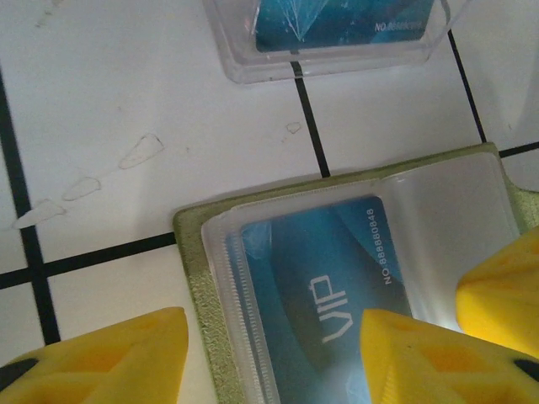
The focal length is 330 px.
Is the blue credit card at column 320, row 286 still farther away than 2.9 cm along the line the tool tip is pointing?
no
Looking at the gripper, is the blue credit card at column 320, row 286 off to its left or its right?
right
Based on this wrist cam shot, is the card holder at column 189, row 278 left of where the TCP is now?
yes
